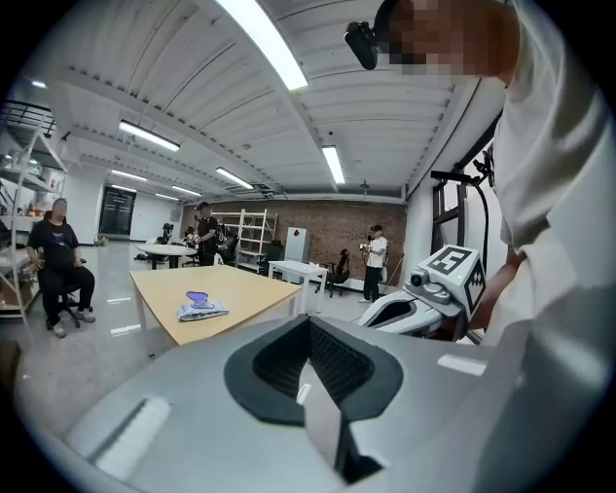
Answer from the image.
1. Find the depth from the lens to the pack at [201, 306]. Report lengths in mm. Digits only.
558
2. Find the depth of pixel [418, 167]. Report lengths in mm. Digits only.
2309
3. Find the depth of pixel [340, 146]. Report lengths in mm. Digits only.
2347
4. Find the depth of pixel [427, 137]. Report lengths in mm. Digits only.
1561
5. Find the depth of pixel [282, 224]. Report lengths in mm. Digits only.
5024
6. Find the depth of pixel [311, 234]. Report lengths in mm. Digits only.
4625
